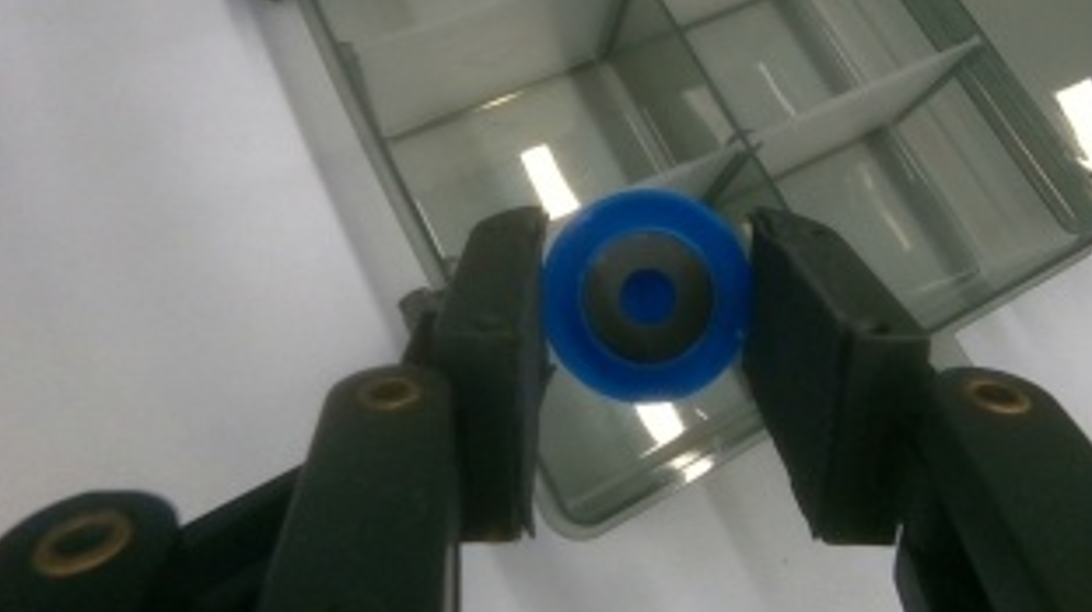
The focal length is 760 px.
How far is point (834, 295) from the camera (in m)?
0.07
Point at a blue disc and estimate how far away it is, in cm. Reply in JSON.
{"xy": [642, 229], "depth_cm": 8.7}
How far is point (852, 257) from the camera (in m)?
0.08
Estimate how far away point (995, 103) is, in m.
0.17
